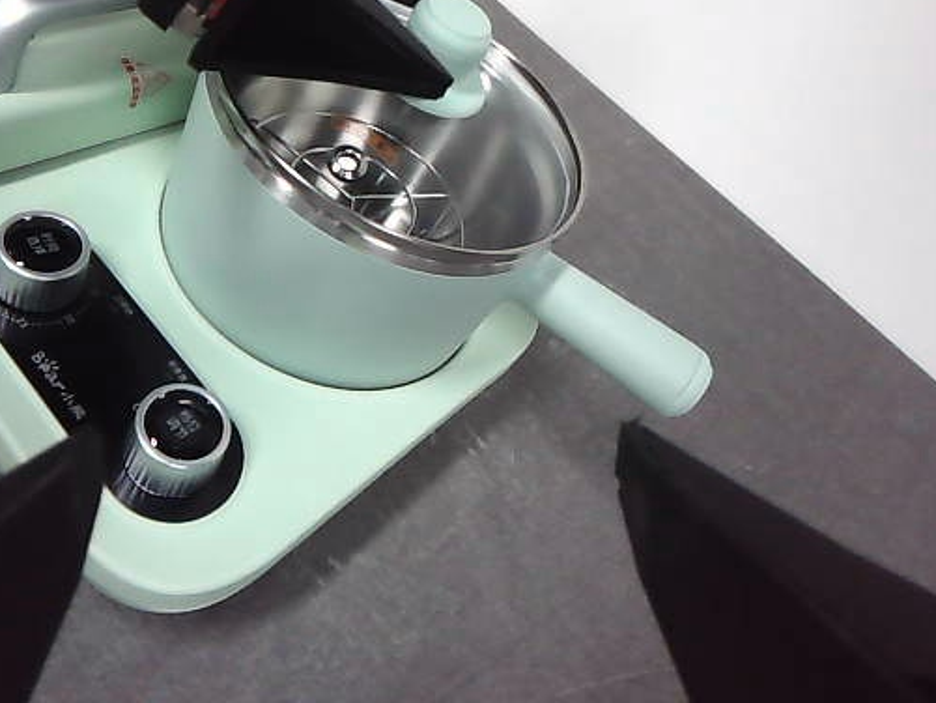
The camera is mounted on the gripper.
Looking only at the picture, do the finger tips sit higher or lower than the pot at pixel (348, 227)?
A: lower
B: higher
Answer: A
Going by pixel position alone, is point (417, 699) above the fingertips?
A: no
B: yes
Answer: A
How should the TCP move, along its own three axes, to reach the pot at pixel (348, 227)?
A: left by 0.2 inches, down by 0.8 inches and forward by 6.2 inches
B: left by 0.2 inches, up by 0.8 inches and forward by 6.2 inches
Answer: A
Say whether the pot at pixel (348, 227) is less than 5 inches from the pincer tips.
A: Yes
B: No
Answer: B
